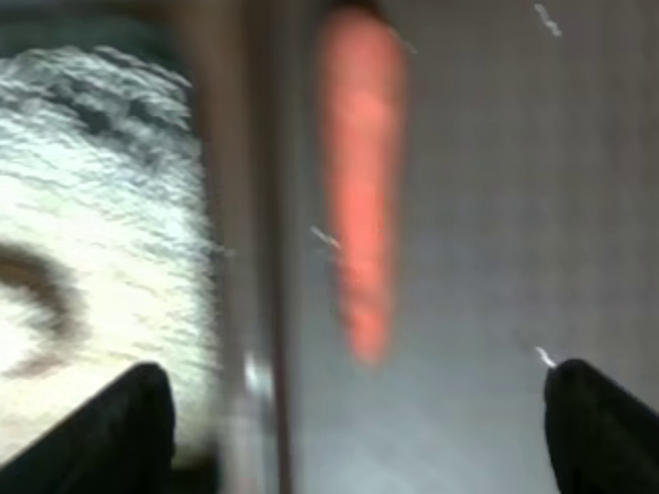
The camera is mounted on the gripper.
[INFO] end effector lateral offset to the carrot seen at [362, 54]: Right: 0.1 cm.
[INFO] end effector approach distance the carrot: 16.2 cm.
